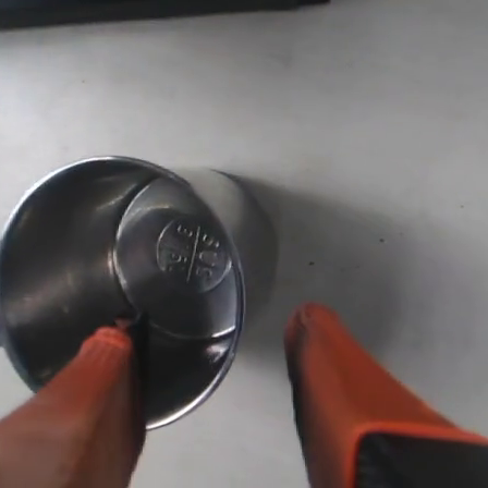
Query: Estimate the distance from the fingertips to the steel mug at pixel 119,282. Answer in a sentence.
Result: The straight-line distance between the gripper tips and the steel mug at pixel 119,282 is 11.4 cm.
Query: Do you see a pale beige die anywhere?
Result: no
